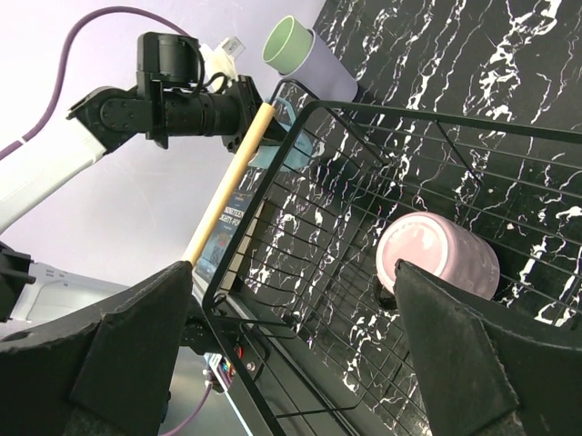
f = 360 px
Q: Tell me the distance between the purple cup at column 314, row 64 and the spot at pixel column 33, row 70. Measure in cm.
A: roughly 49.2 centimetres
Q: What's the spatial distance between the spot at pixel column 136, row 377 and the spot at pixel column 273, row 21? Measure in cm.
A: Approximately 86.5 centimetres.
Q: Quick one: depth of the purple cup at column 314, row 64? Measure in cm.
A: Its depth is about 54.7 centimetres.
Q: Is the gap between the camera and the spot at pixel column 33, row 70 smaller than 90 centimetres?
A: Yes.
